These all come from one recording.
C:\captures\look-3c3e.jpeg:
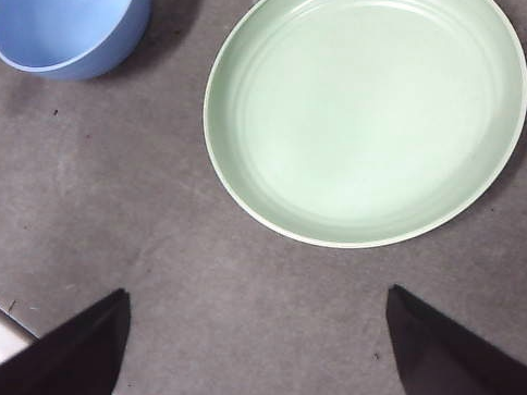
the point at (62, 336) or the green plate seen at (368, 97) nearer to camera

The point at (62, 336).

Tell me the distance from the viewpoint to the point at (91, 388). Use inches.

4.0 inches.

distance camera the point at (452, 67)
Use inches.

12.5 inches.

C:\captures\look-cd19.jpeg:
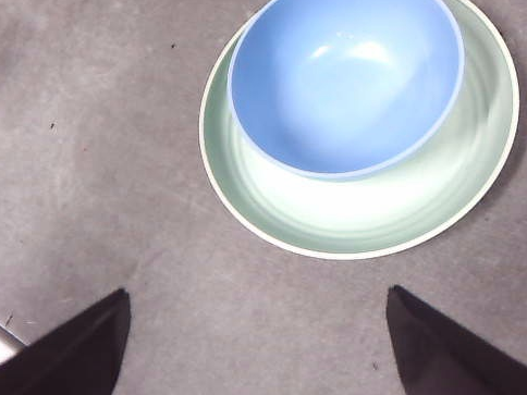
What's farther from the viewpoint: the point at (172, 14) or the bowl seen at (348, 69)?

The point at (172, 14).

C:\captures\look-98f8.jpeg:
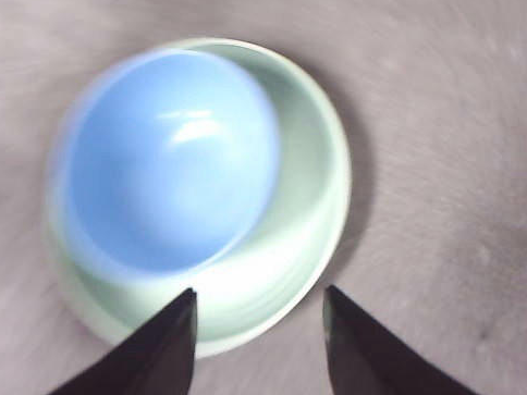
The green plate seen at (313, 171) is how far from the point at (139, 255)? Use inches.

4.5 inches.

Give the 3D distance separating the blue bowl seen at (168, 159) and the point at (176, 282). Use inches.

3.1 inches.

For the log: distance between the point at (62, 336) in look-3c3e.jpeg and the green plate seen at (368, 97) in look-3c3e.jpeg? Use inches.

10.9 inches.

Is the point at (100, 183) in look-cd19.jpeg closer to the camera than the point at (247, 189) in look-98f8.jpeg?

No.

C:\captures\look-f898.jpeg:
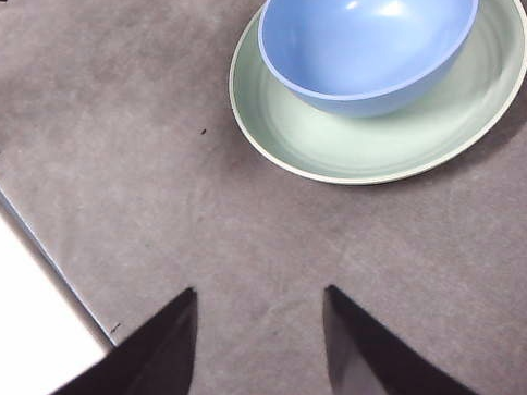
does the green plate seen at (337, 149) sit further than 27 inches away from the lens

No.

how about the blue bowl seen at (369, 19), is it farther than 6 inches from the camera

Yes.

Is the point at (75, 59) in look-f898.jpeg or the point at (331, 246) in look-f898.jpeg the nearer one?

The point at (331, 246) in look-f898.jpeg.

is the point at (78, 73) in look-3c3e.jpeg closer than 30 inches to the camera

Yes.

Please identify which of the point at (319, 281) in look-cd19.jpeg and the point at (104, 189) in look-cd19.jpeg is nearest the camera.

The point at (319, 281) in look-cd19.jpeg.

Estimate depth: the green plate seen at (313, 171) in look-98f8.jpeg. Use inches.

11.5 inches.

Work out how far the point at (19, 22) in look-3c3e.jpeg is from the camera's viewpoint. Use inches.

15.7 inches.

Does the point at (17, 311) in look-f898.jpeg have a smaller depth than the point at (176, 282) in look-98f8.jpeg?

No.

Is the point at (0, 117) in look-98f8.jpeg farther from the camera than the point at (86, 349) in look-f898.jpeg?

Yes.

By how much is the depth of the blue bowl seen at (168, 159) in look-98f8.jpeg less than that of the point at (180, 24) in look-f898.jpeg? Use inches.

4.8 inches.

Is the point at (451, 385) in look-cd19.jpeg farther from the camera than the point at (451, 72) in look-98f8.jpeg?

No.

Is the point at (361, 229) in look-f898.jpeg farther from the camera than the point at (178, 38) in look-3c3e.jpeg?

No.

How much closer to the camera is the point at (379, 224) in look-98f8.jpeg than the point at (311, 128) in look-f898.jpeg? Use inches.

2.6 inches.

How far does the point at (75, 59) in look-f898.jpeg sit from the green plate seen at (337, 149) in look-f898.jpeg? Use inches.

11.3 inches.

